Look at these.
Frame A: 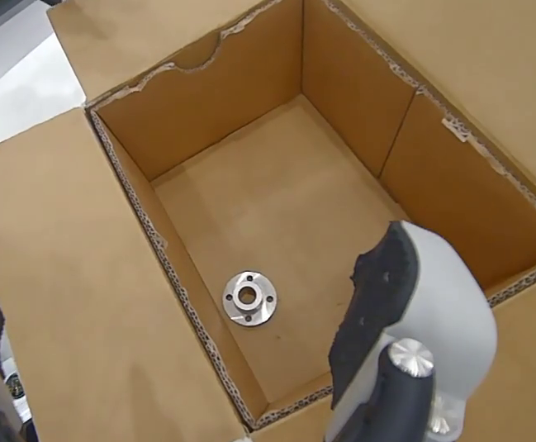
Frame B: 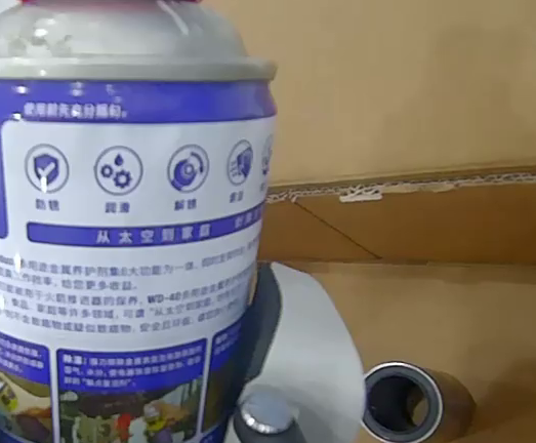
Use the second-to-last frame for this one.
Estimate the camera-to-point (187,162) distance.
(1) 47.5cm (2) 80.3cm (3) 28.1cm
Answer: (1) 47.5cm
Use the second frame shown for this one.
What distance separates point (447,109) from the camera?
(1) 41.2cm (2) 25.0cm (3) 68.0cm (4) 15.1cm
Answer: (2) 25.0cm
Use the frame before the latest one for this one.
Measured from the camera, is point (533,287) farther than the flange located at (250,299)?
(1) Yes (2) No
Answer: (2) No
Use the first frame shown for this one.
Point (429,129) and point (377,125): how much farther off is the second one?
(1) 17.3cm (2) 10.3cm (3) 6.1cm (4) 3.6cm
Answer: (3) 6.1cm
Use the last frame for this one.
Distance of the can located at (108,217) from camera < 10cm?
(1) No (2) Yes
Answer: (2) Yes
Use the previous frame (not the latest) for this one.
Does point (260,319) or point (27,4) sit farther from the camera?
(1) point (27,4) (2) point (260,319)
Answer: (1) point (27,4)
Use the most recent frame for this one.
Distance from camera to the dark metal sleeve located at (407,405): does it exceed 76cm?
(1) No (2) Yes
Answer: (1) No
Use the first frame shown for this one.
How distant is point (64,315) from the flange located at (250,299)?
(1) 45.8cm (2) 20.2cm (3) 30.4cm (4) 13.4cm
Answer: (2) 20.2cm
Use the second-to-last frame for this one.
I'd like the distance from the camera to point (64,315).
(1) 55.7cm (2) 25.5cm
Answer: (2) 25.5cm
